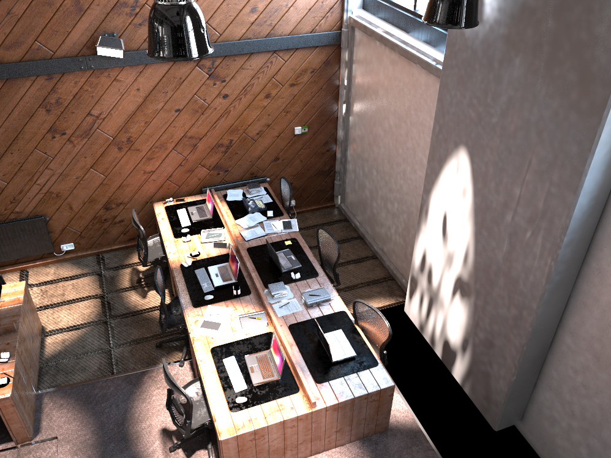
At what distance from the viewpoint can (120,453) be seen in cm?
543

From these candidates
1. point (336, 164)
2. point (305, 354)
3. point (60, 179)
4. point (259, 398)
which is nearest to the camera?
point (259, 398)

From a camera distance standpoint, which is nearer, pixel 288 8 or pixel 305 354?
pixel 305 354

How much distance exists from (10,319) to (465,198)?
4.98 metres

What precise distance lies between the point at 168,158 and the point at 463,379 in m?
4.86

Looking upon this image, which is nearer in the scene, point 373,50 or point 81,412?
point 81,412

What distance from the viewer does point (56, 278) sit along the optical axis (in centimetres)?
761

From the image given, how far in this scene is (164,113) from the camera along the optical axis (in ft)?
24.0

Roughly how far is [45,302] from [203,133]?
3.12 m

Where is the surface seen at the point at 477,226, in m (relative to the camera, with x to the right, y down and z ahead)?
(1.62, -0.03, 5.14)

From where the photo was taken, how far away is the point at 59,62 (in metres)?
6.48

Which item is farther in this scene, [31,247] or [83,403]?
[31,247]

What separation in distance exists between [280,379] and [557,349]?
2580mm

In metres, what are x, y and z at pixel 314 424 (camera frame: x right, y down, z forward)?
(0.08, 1.84, 5.13)

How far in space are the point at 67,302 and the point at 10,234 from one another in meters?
1.26

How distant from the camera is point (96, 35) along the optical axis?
21.4ft

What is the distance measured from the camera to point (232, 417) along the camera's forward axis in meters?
4.93

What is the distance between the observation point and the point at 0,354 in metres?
5.45

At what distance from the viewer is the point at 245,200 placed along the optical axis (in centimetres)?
773

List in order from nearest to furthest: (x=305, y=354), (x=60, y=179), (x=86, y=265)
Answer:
1. (x=305, y=354)
2. (x=60, y=179)
3. (x=86, y=265)

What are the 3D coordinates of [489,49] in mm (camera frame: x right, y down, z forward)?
(1520, -1480, 4493)

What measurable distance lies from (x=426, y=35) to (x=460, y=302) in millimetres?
3026

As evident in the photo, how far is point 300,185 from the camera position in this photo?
8.78 meters
